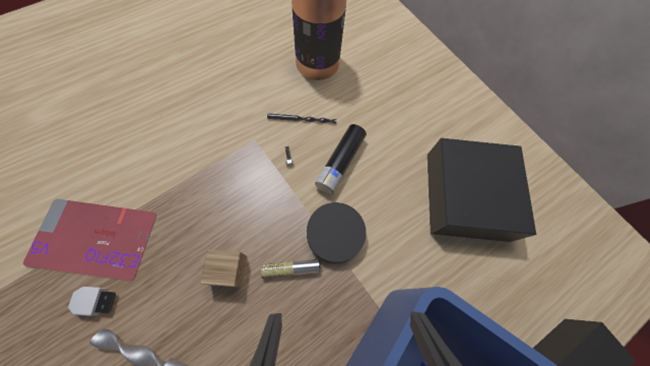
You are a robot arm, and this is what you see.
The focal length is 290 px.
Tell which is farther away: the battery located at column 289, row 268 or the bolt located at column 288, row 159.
bolt
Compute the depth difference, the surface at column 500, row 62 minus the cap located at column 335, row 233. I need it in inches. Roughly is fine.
12
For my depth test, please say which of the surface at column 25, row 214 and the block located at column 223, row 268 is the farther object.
surface at column 25, row 214
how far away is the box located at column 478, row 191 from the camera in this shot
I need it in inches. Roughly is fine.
9
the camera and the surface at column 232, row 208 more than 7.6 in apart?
yep
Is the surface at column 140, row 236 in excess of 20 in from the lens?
nope
